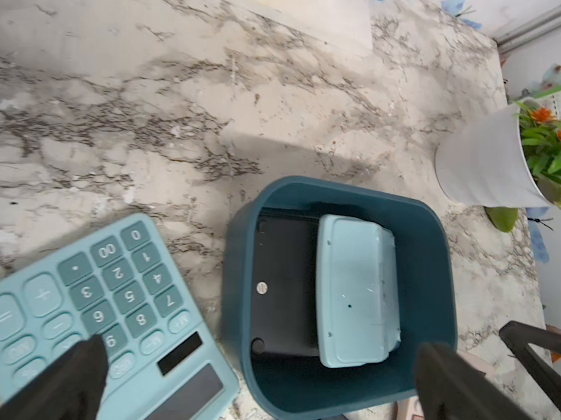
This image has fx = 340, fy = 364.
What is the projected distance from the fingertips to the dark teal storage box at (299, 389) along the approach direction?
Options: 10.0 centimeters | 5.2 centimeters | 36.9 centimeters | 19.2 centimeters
10.0 centimeters

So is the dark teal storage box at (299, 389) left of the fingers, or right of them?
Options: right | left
right

